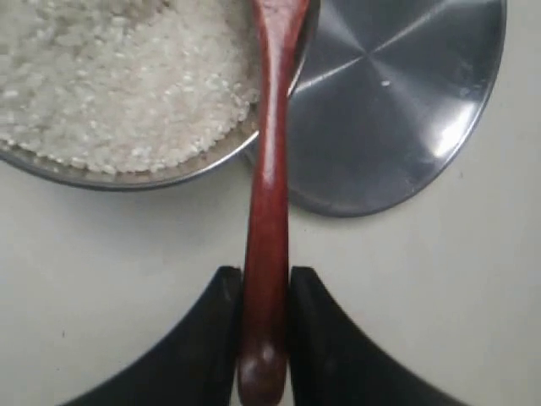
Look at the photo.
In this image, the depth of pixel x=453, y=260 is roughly 15 in.
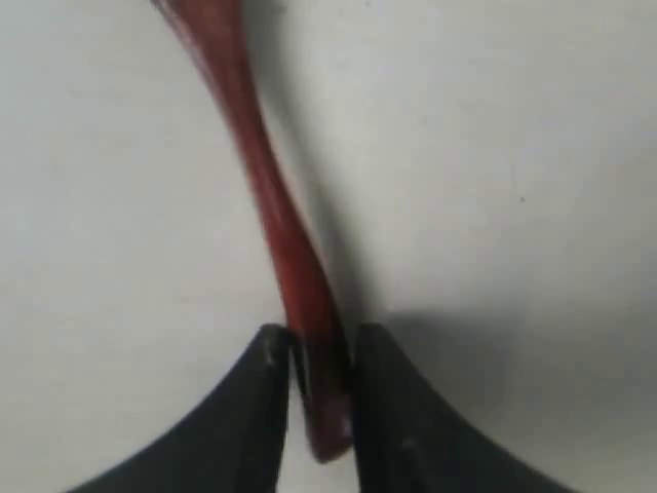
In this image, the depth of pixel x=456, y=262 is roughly 5 in.
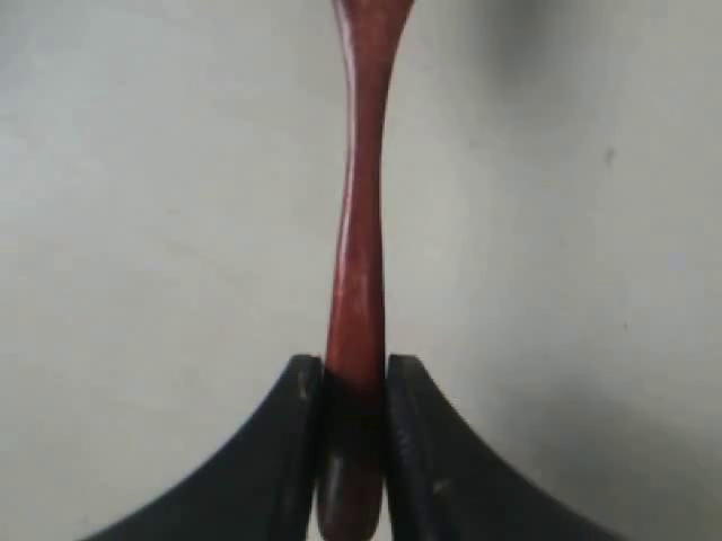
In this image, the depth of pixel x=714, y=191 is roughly 7 in.
